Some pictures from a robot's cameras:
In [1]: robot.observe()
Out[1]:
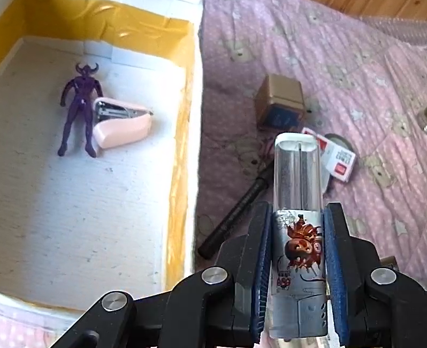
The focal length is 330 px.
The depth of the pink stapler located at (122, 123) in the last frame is 11.9 in.
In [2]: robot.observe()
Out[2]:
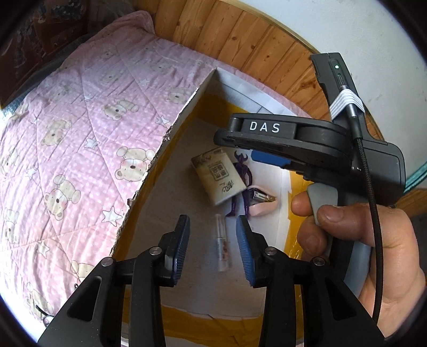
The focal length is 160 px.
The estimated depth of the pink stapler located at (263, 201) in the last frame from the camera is 10.0 in.
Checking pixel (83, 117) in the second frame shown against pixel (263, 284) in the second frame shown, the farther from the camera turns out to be pixel (83, 117) in the second frame shown.
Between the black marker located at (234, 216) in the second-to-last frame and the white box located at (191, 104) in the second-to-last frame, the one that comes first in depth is the white box.
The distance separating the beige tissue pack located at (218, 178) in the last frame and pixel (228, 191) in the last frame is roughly 0.9 in.
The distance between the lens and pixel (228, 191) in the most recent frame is 8.9 in.
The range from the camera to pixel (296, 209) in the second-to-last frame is 4.6 in.
